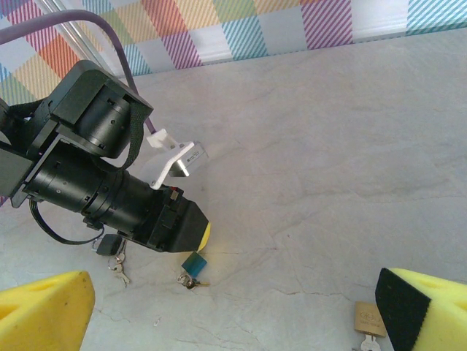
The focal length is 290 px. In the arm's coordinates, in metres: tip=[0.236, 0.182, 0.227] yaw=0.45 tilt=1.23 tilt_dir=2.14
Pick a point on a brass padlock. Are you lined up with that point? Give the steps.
Brass padlock: at (371, 318)
Going straight down, the gripper lands: below the image
Offset right in the image ≈ 0.054 m
Offset up in the image ≈ 0.041 m
Image right, in the arm's axes = (cos(yaw), sin(yaw)) = (cos(0.45), sin(0.45)) = (0.900, 0.435)
Image up, in the arm's axes = (-sin(yaw), cos(yaw)) = (-0.435, 0.900)
Move = offset right * image right + offset up * image up = 0.054 * (0.900, 0.435) + 0.041 * (-0.435, 0.900) = (0.031, 0.060) m
New position = tip + move = (0.236, 0.182) + (0.031, 0.060) = (0.267, 0.242) m
Distance to move = sqrt(0.031^2 + 0.060^2) = 0.068 m
Lined up (within 0.02 m)? 0.068 >= 0.02, so no
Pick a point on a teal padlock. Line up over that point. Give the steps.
Teal padlock: at (194, 261)
Going straight down, the gripper lands: below the image
Offset right in the image ≈ -0.121 m
Offset up in the image ≈ 0.125 m
Image right, in the arm's axes = (cos(yaw), sin(yaw)) = (cos(0.45), sin(0.45)) = (0.900, 0.435)
Image up, in the arm's axes = (-sin(yaw), cos(yaw)) = (-0.435, 0.900)
Move = offset right * image right + offset up * image up = -0.121 * (0.900, 0.435) + 0.125 * (-0.435, 0.900) = (-0.163, 0.060) m
New position = tip + move = (0.236, 0.182) + (-0.163, 0.060) = (0.073, 0.242) m
Distance to move = sqrt((-0.163)^2 + 0.060^2) = 0.174 m
Lined up to begin with (within 0.02 m)? 0.174 >= 0.02, so no
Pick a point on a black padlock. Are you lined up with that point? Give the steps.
Black padlock: at (109, 243)
Going straight down, the gripper lands: below the image
Offset right in the image ≈ -0.258 m
Offset up in the image ≈ 0.174 m
Image right, in the arm's axes = (cos(yaw), sin(yaw)) = (cos(0.45), sin(0.45)) = (0.900, 0.435)
Image up, in the arm's axes = (-sin(yaw), cos(yaw)) = (-0.435, 0.900)
Move = offset right * image right + offset up * image up = -0.258 * (0.900, 0.435) + 0.174 * (-0.435, 0.900) = (-0.308, 0.044) m
New position = tip + move = (0.236, 0.182) + (-0.308, 0.044) = (-0.072, 0.226) m
Distance to move = sqrt((-0.308)^2 + 0.044^2) = 0.311 m
Lined up (within 0.02 m)? 0.311 >= 0.02, so no
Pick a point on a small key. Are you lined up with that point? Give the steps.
Small key: at (192, 283)
Going straight down, the gripper lands: below the image
Offset right in the image ≈ -0.125 m
Offset up in the image ≈ 0.102 m
Image right, in the arm's axes = (cos(yaw), sin(yaw)) = (cos(0.45), sin(0.45)) = (0.900, 0.435)
Image up, in the arm's axes = (-sin(yaw), cos(yaw)) = (-0.435, 0.900)
Move = offset right * image right + offset up * image up = -0.125 * (0.900, 0.435) + 0.102 * (-0.435, 0.900) = (-0.157, 0.037) m
New position = tip + move = (0.236, 0.182) + (-0.157, 0.037) = (0.079, 0.219) m
Distance to move = sqrt((-0.157)^2 + 0.037^2) = 0.161 m
Lined up (within 0.02 m)? 0.161 >= 0.02, so no
